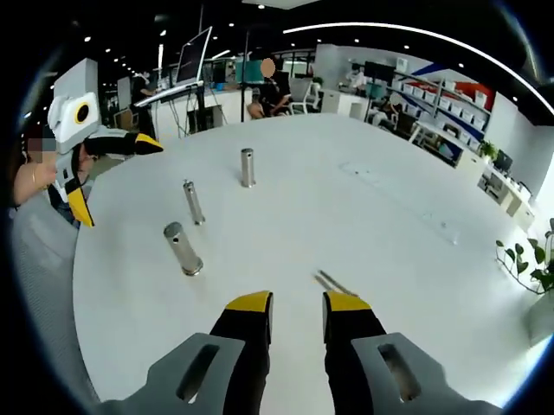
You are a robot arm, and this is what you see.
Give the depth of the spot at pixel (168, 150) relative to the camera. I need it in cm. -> Roughly 42.2 centimeters
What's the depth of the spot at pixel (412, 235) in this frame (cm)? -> Roughly 24.5 centimeters
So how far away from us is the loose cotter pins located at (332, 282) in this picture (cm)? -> Roughly 18.5 centimeters
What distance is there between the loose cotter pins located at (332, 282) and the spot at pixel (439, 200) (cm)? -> Roughly 37.3 centimeters
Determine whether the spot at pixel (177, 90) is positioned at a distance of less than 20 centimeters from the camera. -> No
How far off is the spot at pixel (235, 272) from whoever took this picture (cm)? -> Roughly 18.5 centimeters
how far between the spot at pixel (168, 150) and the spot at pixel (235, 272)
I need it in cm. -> Roughly 44.3 centimeters
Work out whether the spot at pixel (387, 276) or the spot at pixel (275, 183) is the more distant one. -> The spot at pixel (275, 183)
